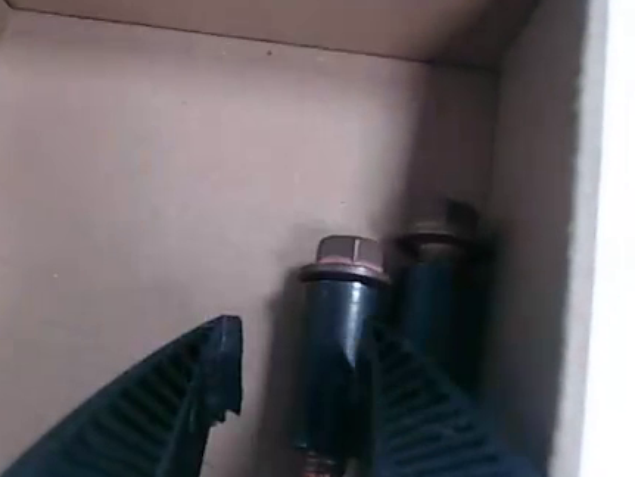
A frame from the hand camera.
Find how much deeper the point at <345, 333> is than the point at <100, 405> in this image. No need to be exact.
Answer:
3 centimetres
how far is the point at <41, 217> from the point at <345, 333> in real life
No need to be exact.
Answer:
9 centimetres
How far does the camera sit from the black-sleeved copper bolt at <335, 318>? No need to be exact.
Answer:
14 centimetres
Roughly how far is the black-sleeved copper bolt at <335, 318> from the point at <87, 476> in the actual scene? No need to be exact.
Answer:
6 centimetres
